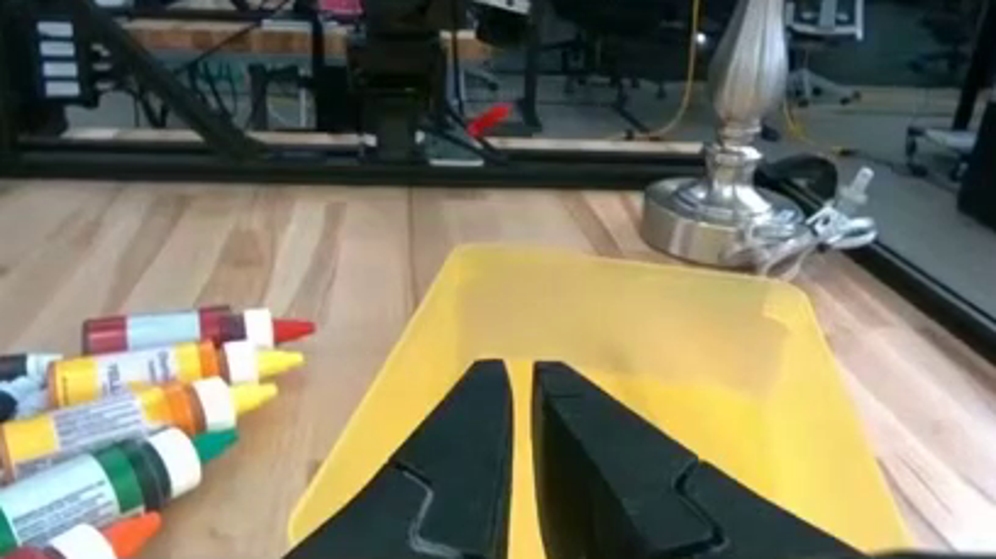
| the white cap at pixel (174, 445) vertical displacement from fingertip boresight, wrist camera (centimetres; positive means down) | +12.8 |
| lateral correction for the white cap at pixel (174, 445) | left |
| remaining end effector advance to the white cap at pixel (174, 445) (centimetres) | 18.4 |
